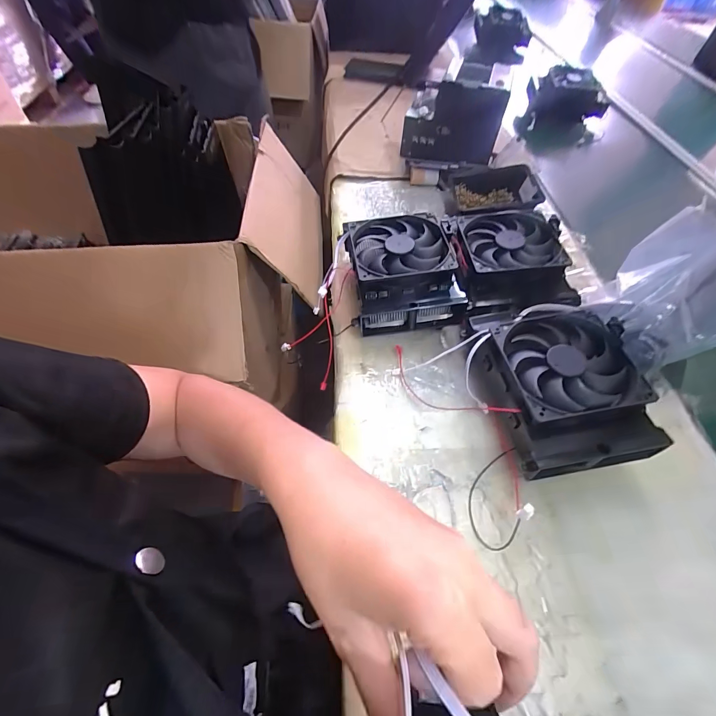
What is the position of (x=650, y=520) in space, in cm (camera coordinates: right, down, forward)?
(28.7, 16.0, 35.7)

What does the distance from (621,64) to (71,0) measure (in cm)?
267.9

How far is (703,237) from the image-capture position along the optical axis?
381mm

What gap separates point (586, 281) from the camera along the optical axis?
0.574 metres

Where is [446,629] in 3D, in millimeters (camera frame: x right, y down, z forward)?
(33, 102, 134)

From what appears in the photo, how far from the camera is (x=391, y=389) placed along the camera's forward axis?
442 millimetres

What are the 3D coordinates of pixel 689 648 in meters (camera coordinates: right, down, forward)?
(0.279, 0.244, 0.303)

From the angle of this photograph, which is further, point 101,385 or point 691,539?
point 691,539

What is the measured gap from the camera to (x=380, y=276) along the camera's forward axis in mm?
437

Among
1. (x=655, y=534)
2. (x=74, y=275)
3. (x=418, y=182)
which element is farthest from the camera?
(x=418, y=182)

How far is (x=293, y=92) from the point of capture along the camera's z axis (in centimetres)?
118.5

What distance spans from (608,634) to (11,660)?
0.402 metres

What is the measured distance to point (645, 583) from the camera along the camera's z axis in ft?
1.077

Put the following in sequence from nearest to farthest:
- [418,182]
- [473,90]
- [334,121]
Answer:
1. [473,90]
2. [418,182]
3. [334,121]

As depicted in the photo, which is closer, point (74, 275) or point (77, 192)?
point (74, 275)

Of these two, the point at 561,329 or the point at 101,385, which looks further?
the point at 561,329

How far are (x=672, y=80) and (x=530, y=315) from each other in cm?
230.0

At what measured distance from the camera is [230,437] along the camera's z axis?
255 mm

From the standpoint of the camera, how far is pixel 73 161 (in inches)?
28.45

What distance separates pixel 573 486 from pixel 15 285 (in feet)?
2.507

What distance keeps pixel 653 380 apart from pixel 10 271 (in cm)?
87.1

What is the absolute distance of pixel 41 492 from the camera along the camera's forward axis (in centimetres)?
18.3

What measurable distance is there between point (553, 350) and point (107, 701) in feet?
1.370
